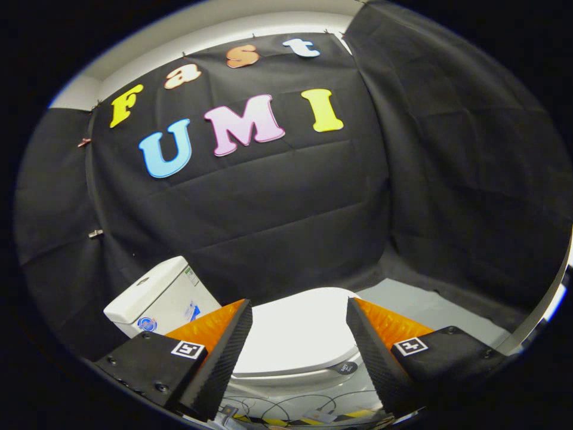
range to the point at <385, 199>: 1.000 meters
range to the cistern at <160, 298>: 0.370 meters
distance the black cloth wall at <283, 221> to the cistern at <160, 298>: 0.679 meters
